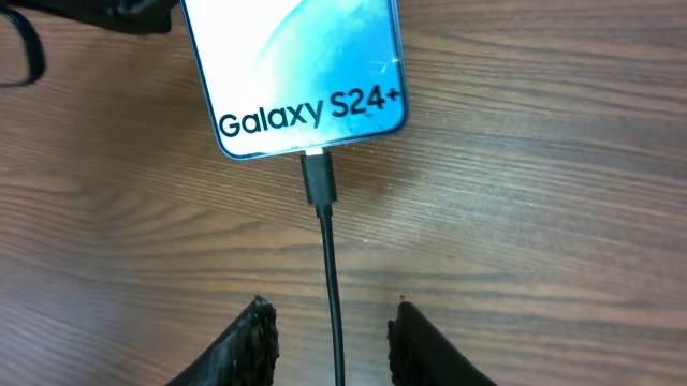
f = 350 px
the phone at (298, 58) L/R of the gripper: left
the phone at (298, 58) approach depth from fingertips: 54 mm
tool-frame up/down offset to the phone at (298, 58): 63 mm up
